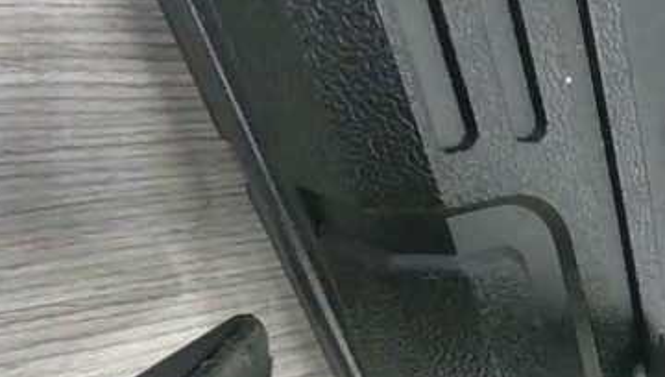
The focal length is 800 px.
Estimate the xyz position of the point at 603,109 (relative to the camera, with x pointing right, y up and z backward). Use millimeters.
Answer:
(41, 12, -119)

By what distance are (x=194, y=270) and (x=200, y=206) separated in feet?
0.044

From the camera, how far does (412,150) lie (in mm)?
104

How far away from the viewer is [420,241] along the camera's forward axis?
111 mm

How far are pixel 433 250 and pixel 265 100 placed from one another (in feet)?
0.100

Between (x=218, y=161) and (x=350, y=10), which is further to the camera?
(x=218, y=161)

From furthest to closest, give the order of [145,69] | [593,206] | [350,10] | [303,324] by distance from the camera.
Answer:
1. [303,324]
2. [145,69]
3. [593,206]
4. [350,10]

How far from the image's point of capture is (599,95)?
11.8 cm

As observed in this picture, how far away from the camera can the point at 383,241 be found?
11.3 centimetres

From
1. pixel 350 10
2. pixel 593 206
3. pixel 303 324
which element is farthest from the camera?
pixel 303 324

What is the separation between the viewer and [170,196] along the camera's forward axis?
0.526 feet

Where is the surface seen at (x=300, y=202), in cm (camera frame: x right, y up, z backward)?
(-0.4, -0.2, -11.8)

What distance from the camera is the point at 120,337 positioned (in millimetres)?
162

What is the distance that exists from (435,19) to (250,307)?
91 mm

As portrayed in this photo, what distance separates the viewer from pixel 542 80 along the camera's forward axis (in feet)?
0.361

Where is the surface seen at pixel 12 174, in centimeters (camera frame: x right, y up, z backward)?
(-5.3, 0.2, -14.7)

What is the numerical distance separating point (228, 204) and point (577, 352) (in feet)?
0.249

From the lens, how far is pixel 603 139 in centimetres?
12.1

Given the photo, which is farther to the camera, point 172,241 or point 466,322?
point 172,241

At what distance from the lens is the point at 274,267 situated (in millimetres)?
174

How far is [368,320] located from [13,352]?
70mm

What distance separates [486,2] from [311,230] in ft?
0.136

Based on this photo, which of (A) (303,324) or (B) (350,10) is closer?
(B) (350,10)
